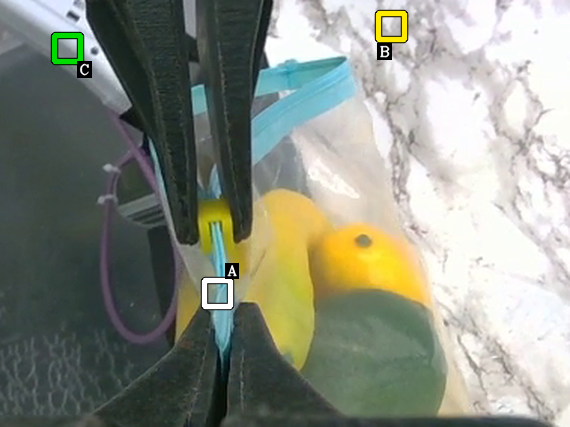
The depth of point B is 59 centimetres.
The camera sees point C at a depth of 41 centimetres.
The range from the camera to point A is 13 centimetres.
